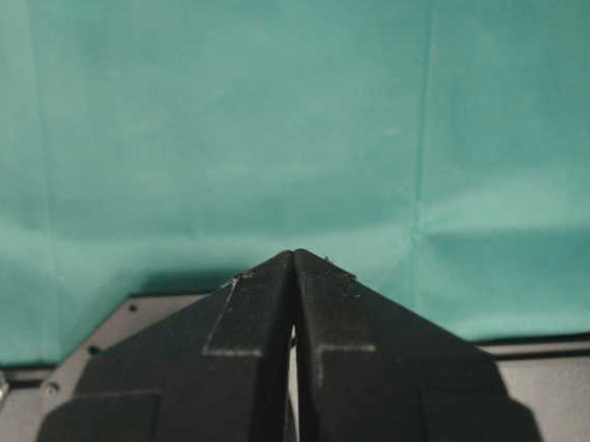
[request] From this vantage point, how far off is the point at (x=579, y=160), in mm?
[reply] roughly 421 mm
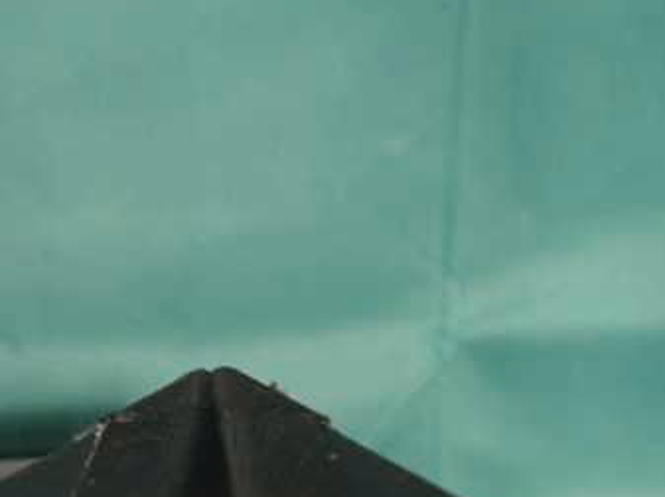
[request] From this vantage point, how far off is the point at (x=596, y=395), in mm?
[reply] roughly 440 mm
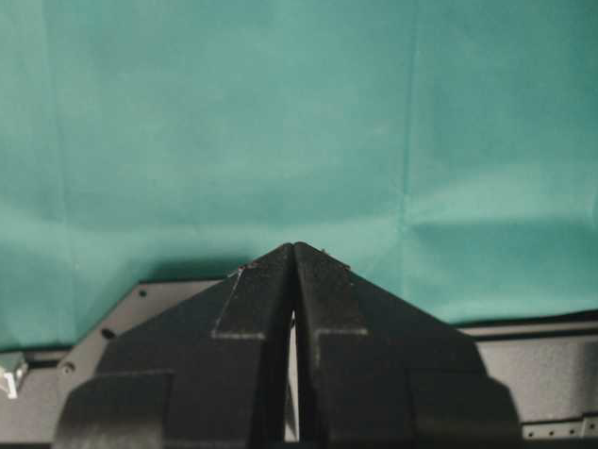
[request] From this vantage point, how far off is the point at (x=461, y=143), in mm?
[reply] roughly 404 mm
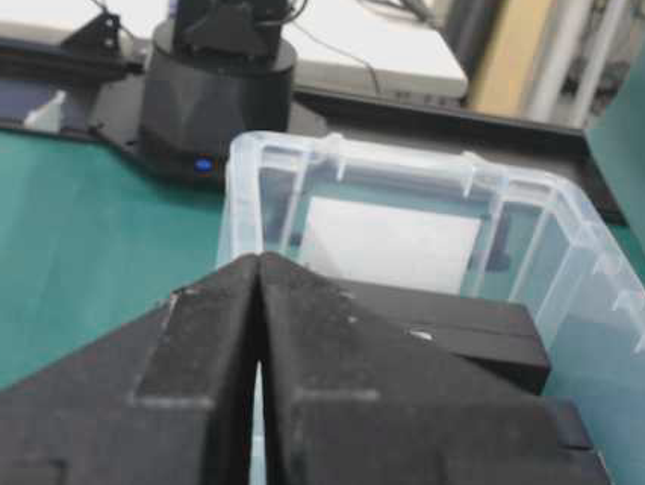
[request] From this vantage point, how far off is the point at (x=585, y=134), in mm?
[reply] roughly 888 mm
